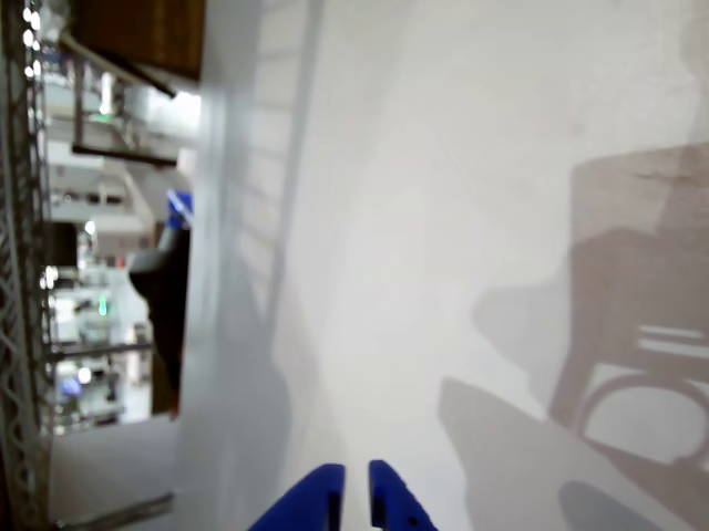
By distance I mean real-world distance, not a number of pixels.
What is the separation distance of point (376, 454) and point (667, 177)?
109mm

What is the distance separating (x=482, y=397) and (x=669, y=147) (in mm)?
64

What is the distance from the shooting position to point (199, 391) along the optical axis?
0.23m

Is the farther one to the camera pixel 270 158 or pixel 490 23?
pixel 270 158

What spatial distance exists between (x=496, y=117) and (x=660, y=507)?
80 mm

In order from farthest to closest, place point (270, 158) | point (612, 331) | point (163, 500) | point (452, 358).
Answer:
1. point (163, 500)
2. point (270, 158)
3. point (452, 358)
4. point (612, 331)

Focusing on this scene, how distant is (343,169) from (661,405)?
10.2 centimetres

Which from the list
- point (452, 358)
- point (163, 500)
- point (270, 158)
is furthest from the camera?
point (163, 500)

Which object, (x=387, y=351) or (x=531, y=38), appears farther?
(x=387, y=351)

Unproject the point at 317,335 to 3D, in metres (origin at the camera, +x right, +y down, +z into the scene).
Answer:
(-0.014, 0.025, 0.149)

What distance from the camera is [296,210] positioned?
0.516 ft

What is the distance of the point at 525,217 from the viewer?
0.08m

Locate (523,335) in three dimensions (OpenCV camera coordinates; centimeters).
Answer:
(3.7, 1.4, 8.4)

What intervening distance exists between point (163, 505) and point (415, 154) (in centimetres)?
30.1

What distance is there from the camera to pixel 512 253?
84mm

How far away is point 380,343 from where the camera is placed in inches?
4.83

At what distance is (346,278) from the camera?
134mm

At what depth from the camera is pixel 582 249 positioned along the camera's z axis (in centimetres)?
7.3

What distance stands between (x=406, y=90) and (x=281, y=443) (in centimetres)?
14.7

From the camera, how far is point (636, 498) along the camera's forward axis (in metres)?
0.07

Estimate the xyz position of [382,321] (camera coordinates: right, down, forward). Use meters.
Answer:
(0.010, 0.016, 0.121)

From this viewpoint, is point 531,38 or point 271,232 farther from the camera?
point 271,232

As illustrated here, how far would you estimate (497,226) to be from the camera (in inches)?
3.39
